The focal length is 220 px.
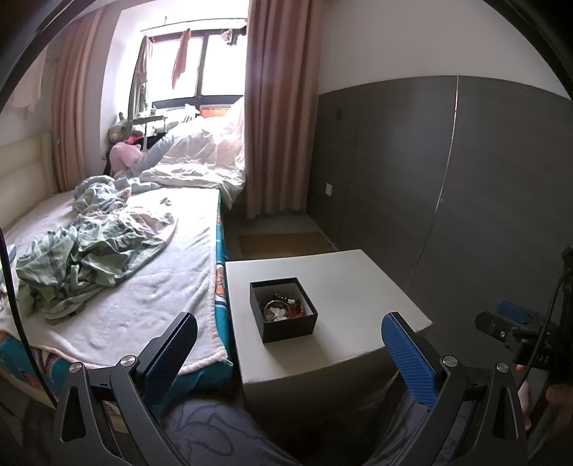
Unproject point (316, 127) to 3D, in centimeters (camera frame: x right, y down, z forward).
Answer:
(25.5, -108.6, 175.9)

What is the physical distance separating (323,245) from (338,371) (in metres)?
1.327

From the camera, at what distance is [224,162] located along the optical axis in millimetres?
1627

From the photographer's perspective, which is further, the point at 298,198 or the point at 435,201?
the point at 298,198

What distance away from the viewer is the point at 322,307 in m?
0.480

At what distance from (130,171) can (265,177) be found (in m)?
1.149

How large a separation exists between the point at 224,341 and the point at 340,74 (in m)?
1.816

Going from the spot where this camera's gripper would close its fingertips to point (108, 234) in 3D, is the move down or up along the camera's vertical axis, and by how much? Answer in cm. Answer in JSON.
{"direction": "up", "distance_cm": 8.1}

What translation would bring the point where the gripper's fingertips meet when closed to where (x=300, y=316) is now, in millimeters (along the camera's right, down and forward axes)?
(22, 83, 244)

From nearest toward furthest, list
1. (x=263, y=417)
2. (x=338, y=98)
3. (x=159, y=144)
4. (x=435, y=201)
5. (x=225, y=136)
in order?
(x=263, y=417)
(x=435, y=201)
(x=338, y=98)
(x=159, y=144)
(x=225, y=136)

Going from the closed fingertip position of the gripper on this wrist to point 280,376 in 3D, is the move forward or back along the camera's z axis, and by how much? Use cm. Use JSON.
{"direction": "forward", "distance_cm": 18.9}

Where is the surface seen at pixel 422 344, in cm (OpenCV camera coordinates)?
(5.9, 4.2, 7.7)

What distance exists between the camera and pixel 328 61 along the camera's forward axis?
134.8cm

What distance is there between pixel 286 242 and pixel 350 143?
84.6 cm

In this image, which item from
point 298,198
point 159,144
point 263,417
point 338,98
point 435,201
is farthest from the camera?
point 298,198

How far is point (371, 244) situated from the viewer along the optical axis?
121.5 cm

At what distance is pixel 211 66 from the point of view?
6.177 feet

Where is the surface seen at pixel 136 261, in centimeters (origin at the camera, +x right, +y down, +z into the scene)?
(-43.1, 3.4, 52.5)

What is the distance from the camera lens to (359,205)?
130.3 centimetres

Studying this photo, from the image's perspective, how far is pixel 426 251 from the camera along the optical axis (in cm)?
81.3

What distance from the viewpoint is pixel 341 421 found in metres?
0.566

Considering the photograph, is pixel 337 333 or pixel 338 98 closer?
pixel 337 333

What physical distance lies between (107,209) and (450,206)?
1.456 meters

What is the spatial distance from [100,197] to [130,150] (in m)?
0.921

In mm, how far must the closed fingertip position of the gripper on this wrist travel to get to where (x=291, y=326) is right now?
268

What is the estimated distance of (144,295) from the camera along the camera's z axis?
0.433 meters

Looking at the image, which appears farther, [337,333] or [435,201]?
[435,201]
